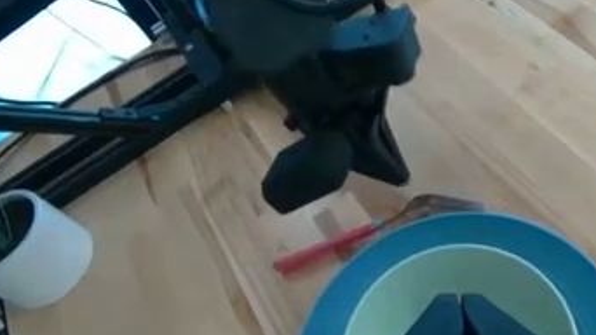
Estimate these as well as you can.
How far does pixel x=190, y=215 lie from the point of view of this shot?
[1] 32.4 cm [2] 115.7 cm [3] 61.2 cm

3

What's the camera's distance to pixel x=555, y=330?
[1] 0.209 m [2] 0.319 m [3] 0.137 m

2

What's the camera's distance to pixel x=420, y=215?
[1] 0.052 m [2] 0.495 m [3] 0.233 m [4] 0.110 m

2

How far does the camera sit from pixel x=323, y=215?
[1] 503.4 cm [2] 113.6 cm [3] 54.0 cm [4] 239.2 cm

3

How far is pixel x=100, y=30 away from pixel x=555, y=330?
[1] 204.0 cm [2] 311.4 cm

1

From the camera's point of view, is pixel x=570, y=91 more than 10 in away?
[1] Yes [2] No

1

